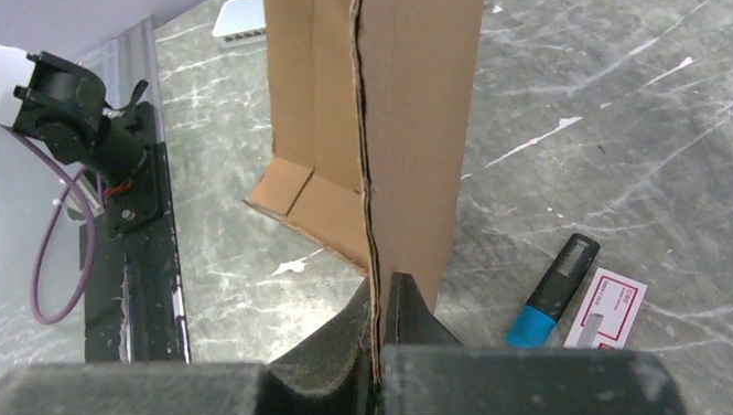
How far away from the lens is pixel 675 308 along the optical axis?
32.7 cm

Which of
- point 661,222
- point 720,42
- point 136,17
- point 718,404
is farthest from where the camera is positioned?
point 136,17

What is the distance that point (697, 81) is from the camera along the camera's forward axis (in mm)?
401

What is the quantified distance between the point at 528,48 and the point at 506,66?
0.102 feet

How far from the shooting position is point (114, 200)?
1.980ft

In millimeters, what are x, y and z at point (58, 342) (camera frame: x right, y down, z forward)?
(-331, 146, 541)

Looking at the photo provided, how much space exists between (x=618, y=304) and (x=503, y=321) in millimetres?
88

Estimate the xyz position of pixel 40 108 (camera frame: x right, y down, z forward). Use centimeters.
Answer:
(-31.9, -9.6, 50.2)

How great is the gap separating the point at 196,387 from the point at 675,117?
1.528 feet

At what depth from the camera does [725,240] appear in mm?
334

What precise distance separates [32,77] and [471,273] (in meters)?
0.464

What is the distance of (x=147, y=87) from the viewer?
71.0 cm

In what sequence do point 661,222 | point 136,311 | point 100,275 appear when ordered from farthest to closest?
point 100,275, point 136,311, point 661,222

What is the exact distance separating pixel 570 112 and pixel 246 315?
0.363 m

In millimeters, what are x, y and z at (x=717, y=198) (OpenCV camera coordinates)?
(276, -8, 351)

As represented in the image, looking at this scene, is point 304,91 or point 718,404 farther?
point 304,91

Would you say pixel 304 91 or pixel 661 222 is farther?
pixel 304 91

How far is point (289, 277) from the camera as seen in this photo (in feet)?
1.537

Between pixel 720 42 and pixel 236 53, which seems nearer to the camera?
pixel 720 42

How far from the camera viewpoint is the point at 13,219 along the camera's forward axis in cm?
67.7

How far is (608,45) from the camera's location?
453 mm

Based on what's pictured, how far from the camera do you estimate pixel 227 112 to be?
62.1 cm

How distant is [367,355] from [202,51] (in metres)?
0.707
